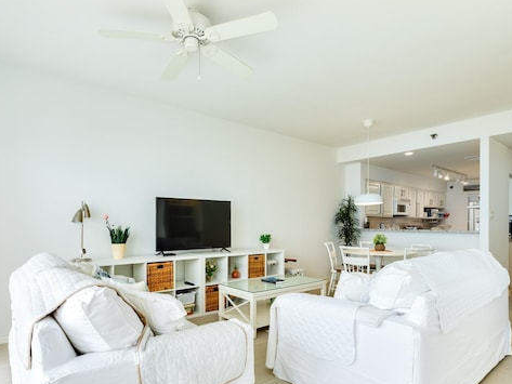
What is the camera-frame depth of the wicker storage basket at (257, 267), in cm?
450.8
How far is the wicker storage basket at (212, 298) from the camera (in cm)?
409.4
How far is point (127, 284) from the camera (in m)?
2.352
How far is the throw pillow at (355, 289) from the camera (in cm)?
218.6
